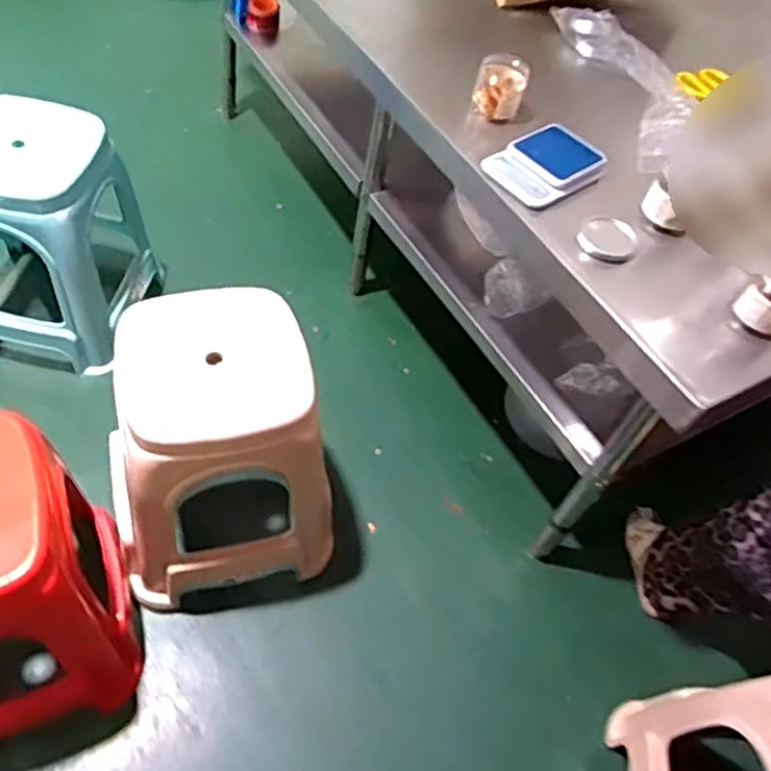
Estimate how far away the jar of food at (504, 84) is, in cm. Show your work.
Endpoints: (509, 54), (490, 122)
True span ≈ 12.2 cm
Span in the image = sqrt((509 - 490)^2 + (122 - 54)^2) = 71 px
Focal length ≈ 710 px
Distance from the camera = focal length * true span / span in the image = 710 * 12.2 / 71 = 122.0 cm
